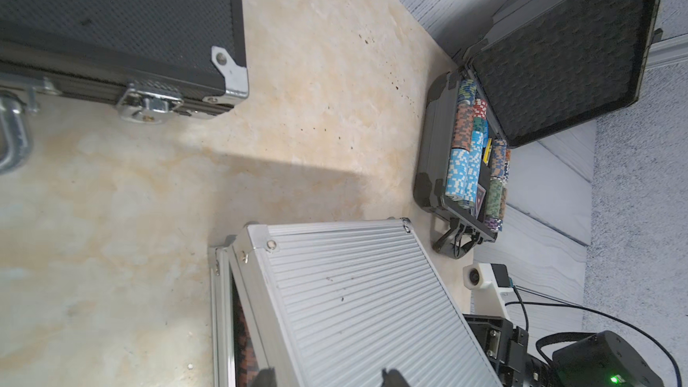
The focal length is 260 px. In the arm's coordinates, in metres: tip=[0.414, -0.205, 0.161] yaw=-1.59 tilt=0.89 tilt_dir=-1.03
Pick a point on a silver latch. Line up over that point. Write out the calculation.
Silver latch: at (143, 105)
Where the gripper would land: (177, 286)
Gap right in the picture ≈ -0.028 m
Gap up in the picture ≈ 0.104 m
Picture right, in the arm's axes = (cos(yaw), sin(yaw)) = (cos(-1.59), sin(-1.59)) = (-0.019, -1.000)
Picture up, in the arm's axes = (-sin(yaw), cos(yaw)) = (1.000, -0.019)
Move = gap right × picture right + gap up × picture up = -0.028 × (-0.019, -1.000) + 0.104 × (1.000, -0.019) = (0.105, 0.026) m
Goal = tip + move = (0.414, -0.205) + (0.105, 0.026) = (0.519, -0.179) m
Distance to move = √(0.105² + 0.026²) = 0.108 m
Lined up before the move (within 0.02 m)? 0.108 ≥ 0.02, so no
